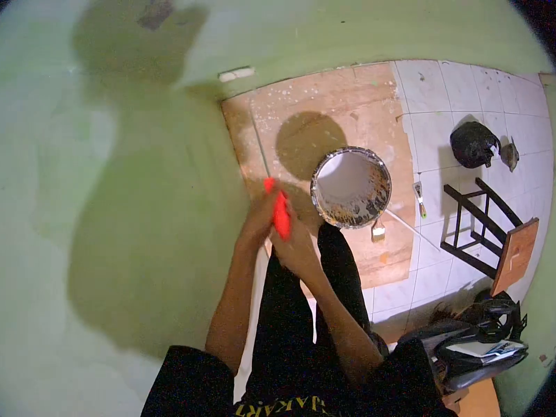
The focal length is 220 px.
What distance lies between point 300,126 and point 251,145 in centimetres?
25.3

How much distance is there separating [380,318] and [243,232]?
1.372 m

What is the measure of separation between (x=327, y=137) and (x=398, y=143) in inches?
14.30

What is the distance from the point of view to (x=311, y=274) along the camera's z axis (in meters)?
0.329

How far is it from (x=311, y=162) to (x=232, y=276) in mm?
760

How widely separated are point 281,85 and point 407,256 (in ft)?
3.770

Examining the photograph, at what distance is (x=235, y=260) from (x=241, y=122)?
79.2 cm

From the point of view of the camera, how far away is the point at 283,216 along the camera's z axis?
0.391m

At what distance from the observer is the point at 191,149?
65.0cm

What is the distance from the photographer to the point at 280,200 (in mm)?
404

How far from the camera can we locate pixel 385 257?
110.7 cm

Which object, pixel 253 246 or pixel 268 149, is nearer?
pixel 253 246

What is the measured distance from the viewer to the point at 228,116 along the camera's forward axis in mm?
952

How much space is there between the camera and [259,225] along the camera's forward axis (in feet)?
1.250

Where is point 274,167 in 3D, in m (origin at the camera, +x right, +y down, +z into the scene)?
(-0.017, -0.202, 1.042)

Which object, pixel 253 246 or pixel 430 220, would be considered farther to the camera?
pixel 430 220

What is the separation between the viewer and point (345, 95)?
2.818 ft

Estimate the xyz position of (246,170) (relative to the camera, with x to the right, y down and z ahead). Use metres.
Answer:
(-0.152, -0.185, 1.033)

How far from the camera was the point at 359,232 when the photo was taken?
1070 mm

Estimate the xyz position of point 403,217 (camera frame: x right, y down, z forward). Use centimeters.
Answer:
(68.0, 4.1, 101.3)
